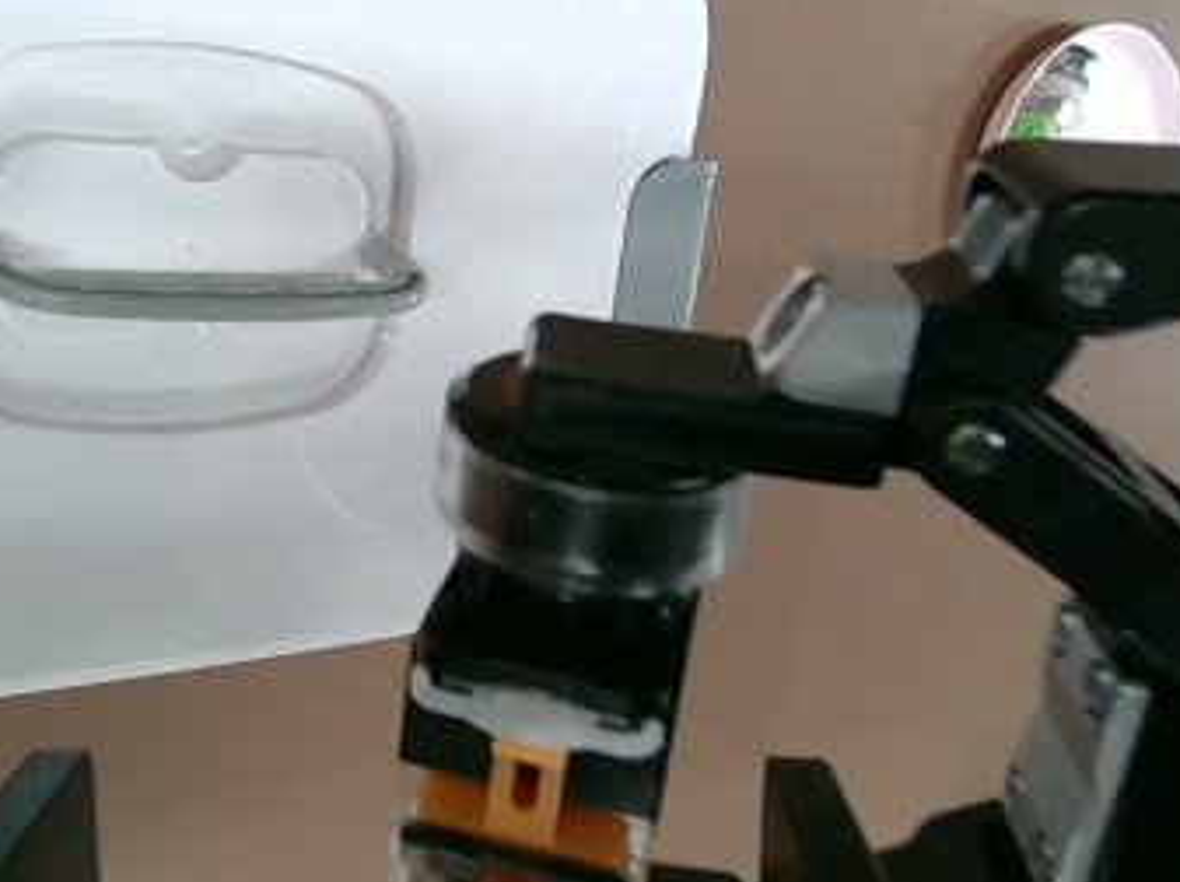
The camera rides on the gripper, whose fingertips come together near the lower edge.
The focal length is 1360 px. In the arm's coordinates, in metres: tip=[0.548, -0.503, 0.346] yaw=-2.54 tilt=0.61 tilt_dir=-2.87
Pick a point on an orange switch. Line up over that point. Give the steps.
Orange switch: at (551, 691)
Where the gripper would land: (426, 850)
Gap right in the picture ≈ 0.005 m
Gap up in the picture ≈ 0.030 m
Picture right, in the arm's axes = (cos(yaw), sin(yaw)) = (cos(-2.54), sin(-2.54)) = (-0.824, -0.566)
Picture up, in the arm's axes = (-sin(yaw), cos(yaw)) = (0.566, -0.824)
Move = gap right × picture right + gap up × picture up = 0.005 × (-0.824, -0.566) + 0.030 × (0.566, -0.824) = (0.013, -0.028) m
New position = tip + move = (0.548, -0.503) + (0.013, -0.028) = (0.561, -0.531) m
Length of the move = √(0.013² + (-0.028)²) = 0.031 m
Lined up already (within 0.02 m)? 0.031 ≥ 0.02, so no
